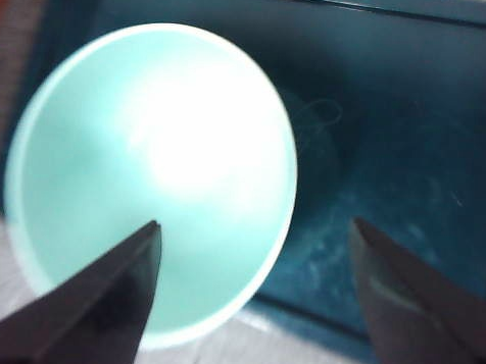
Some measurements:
Prompt: Must the jaws be moved left so they line up with the dark tray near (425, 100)?
(A) Yes
(B) No
Response: B

Prompt: Where's the teal bowl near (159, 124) relative to the claw, left or right?
(A) left
(B) right
Response: A

Prompt: How far in front of the tool tip does the teal bowl sit along the gripper's axis, ignoring sideways offset?
(A) 11.8 cm
(B) 16.8 cm
(C) 34.1 cm
(D) 23.9 cm
Response: A

Prompt: how far ahead of the gripper tips is the dark tray along its axis
(A) 4.9 cm
(B) 9.3 cm
Response: B

